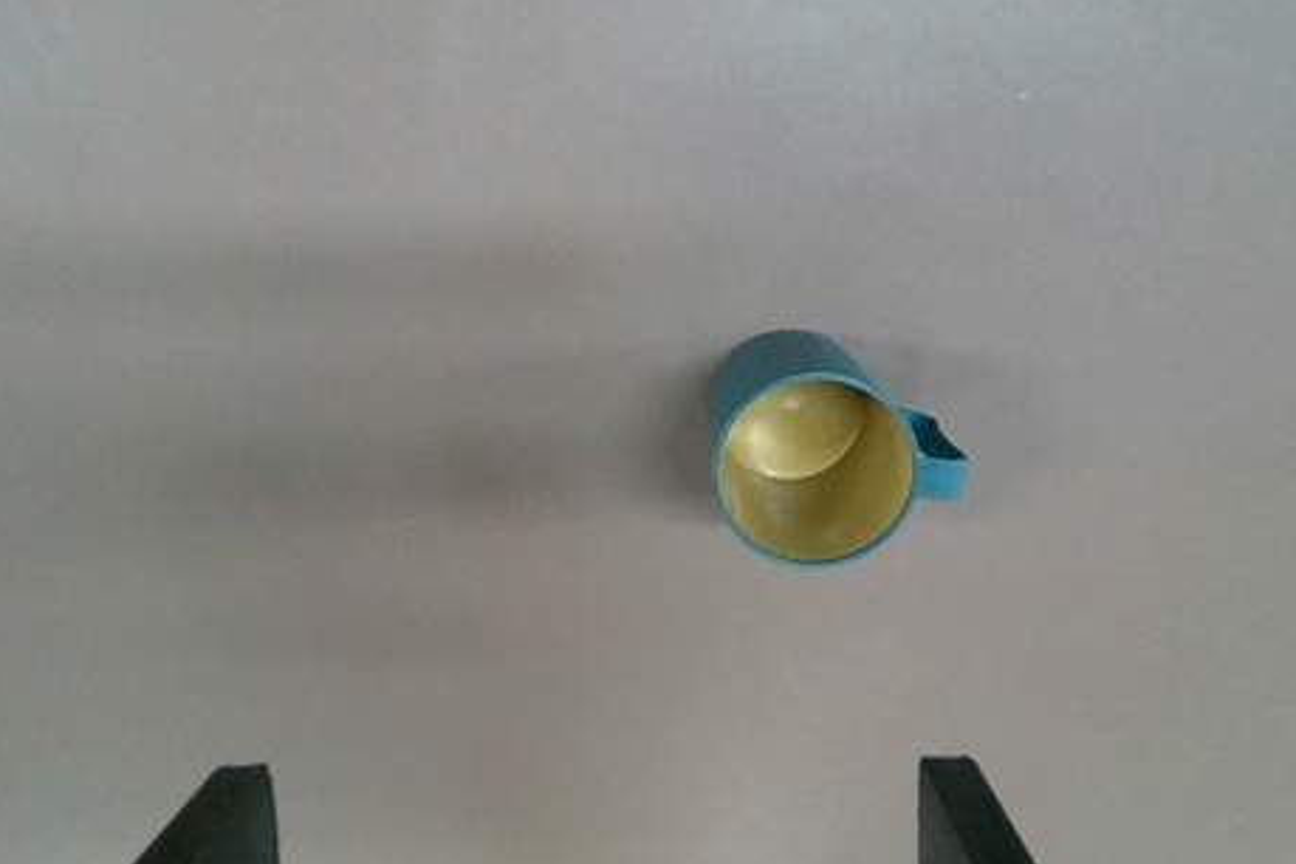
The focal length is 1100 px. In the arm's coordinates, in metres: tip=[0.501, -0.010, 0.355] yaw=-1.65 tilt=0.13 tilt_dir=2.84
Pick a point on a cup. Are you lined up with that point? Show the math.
Cup: at (823, 464)
Spot straight below the gripper: (661, 327)
Error right in the image ~ 0.076 m
Error up in the image ~ -0.066 m
Image right, in the arm's axes = (cos(yaw), sin(yaw)) = (cos(-1.65), sin(-1.65)) = (-0.079, -0.997)
Image up, in the arm's axes = (-sin(yaw), cos(yaw)) = (0.997, -0.079)
Move = error right * image right + error up * image up = 0.076 * (-0.079, -0.997) + (-0.066) * (0.997, -0.079) = (-0.072, -0.071) m
Goal = tip + move = (0.501, -0.010) + (-0.072, -0.071) = (0.429, -0.081) m
Length of the move = sqrt((-0.072)**2 + (-0.071)**2) = 0.101 m
Lined up (within 0.02 m)? 0.101 >= 0.02, so no
